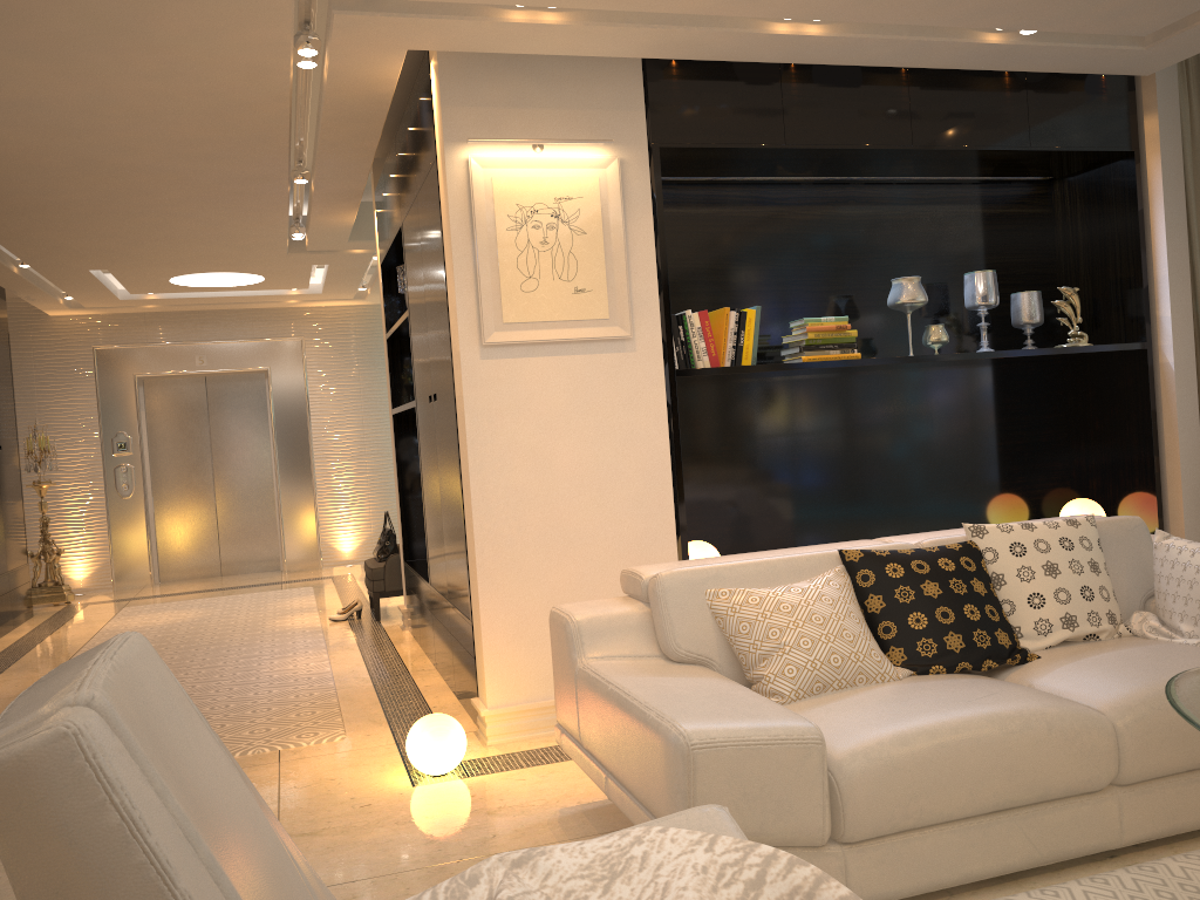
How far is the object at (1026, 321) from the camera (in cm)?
521.3
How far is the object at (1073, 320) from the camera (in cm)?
499.0
